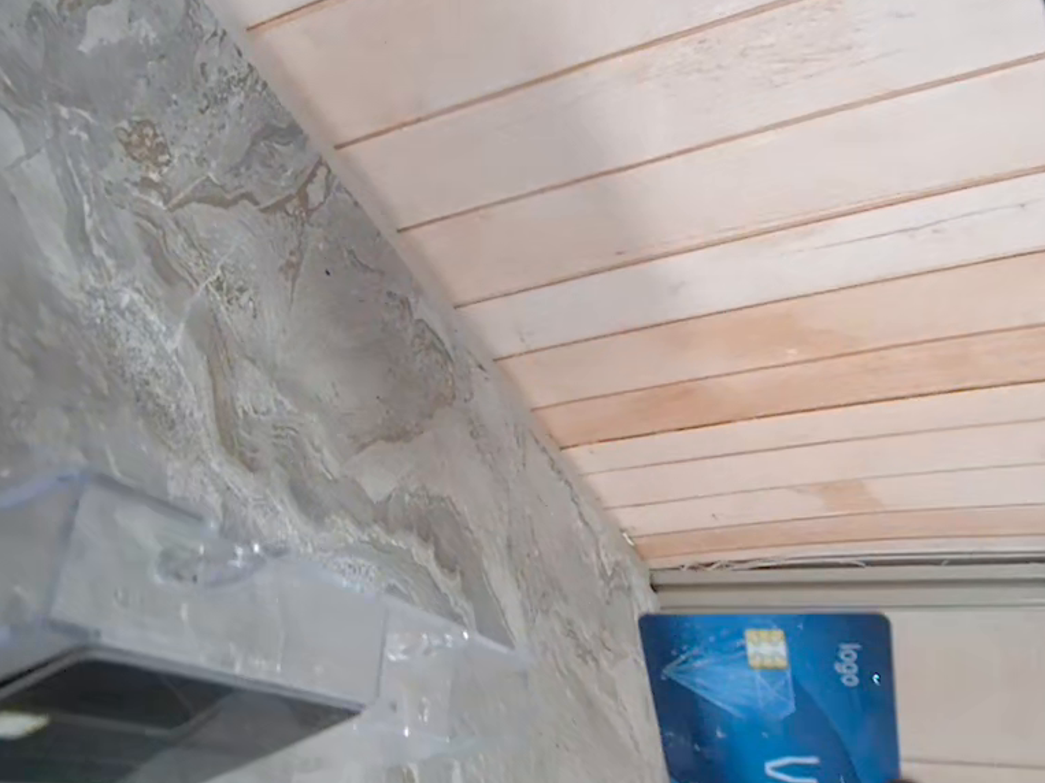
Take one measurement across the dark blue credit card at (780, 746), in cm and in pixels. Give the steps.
Physical size ≈ 5.4 cm
Edges: (662, 746), (897, 746)
Size in the image = 897 - 662 = 235 px
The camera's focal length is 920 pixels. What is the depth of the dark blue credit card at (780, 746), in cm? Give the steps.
Distance = focal length × physical size / size in the image = 920 × 5.4 / 235 = 21.1 cm
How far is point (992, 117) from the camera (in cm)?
42.3
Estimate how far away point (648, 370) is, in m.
0.626
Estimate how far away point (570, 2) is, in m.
0.392
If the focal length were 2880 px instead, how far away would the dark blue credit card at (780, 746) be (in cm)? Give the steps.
Distance = focal length × physical size / size in the image = 2880 × 5.4 / 235 = 66.2 cm
